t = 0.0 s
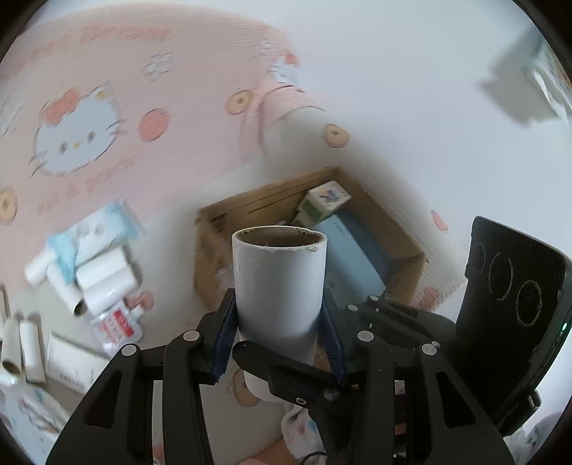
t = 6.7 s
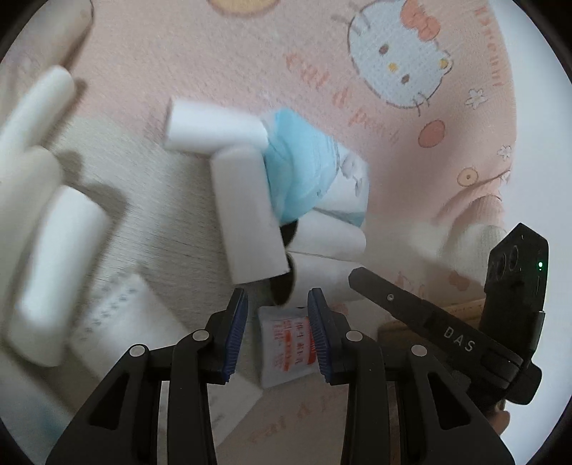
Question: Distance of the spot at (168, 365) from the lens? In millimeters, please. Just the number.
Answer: 64

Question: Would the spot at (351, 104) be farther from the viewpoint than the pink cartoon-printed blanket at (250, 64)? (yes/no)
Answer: yes

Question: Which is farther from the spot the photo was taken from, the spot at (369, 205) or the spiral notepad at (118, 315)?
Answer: spot at (369, 205)

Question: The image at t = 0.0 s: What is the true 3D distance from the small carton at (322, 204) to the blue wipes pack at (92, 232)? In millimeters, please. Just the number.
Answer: 386

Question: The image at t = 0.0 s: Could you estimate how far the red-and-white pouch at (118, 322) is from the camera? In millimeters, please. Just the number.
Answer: 250

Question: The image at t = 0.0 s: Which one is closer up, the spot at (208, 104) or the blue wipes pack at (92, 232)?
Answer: blue wipes pack at (92, 232)

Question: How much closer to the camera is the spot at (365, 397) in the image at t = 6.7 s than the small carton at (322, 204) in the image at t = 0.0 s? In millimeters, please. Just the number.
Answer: 284

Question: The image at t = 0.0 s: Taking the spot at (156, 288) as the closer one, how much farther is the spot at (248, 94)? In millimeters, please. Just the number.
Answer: 109

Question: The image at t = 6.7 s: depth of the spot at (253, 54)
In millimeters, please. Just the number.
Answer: 144

